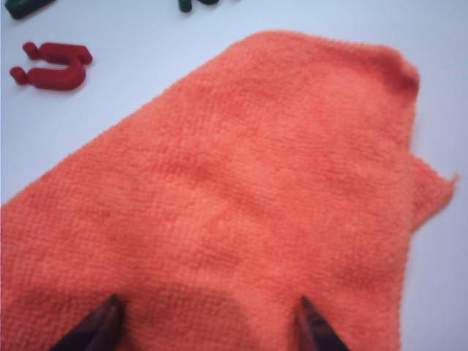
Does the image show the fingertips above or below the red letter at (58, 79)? below
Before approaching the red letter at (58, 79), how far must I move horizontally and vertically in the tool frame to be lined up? left 2.7 in; up 1.9 in
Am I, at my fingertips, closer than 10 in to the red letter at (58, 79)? yes
